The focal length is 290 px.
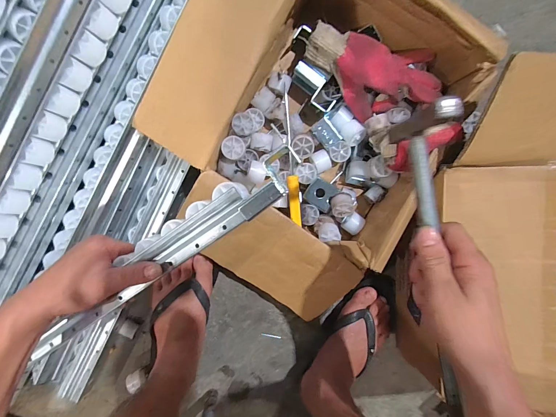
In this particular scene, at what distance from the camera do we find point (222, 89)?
349 mm

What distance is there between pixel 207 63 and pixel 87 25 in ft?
0.47

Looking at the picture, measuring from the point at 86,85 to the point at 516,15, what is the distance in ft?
2.37

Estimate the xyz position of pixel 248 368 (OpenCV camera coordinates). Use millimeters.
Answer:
(-55, 297, 534)

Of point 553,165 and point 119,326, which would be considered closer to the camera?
point 553,165

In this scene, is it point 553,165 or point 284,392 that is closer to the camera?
point 553,165

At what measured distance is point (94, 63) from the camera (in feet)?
1.20

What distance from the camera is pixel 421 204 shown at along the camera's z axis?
0.27 meters

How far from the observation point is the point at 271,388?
1.782 ft

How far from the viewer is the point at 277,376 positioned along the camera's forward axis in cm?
53.7

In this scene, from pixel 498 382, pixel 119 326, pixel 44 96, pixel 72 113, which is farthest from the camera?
pixel 119 326

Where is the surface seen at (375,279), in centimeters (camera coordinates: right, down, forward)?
(17.3, 12.6, 50.9)

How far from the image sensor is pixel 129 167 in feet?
1.40

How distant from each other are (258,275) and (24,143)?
344 millimetres

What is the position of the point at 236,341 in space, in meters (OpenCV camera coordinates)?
(-0.076, 0.244, 0.527)

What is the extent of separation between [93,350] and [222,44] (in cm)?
50.5

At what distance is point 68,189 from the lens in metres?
0.41

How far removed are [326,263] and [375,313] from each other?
170mm

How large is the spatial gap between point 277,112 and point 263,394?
1.678 feet

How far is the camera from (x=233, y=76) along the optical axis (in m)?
0.35

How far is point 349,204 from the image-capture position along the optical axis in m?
0.45

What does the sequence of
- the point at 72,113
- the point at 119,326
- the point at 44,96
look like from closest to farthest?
the point at 44,96
the point at 72,113
the point at 119,326

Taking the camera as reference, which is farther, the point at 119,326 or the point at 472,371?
the point at 119,326
